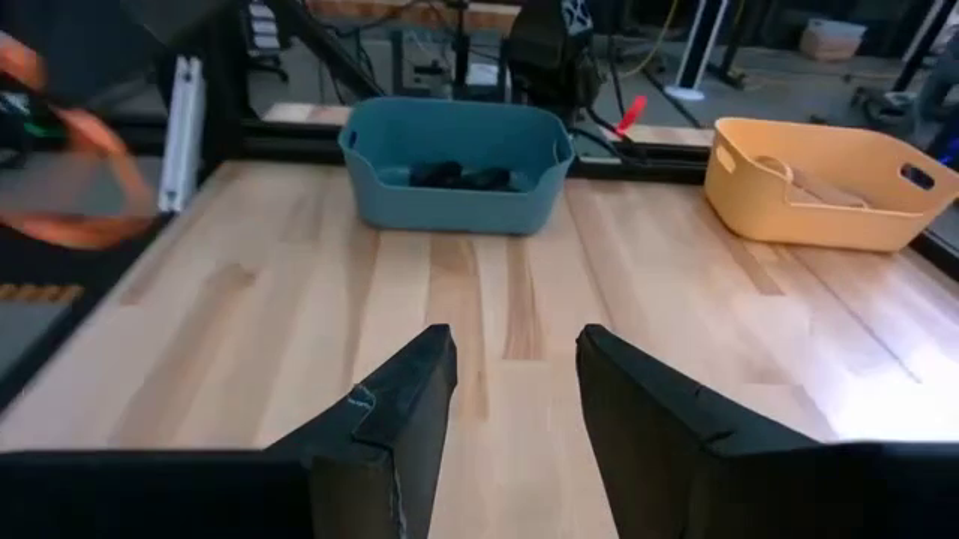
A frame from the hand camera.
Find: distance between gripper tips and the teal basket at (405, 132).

Around 44.5 centimeters to the teal basket at (405, 132).

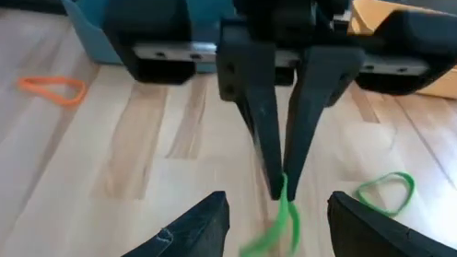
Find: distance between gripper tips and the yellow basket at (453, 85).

Around 43.1 centimeters to the yellow basket at (453, 85).

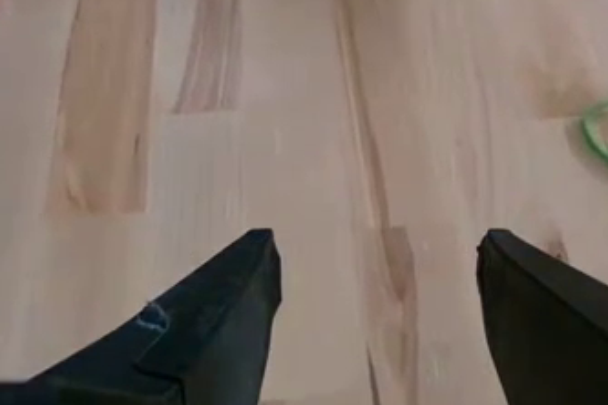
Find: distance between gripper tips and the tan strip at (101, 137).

Around 20.0 centimeters to the tan strip at (101, 137).

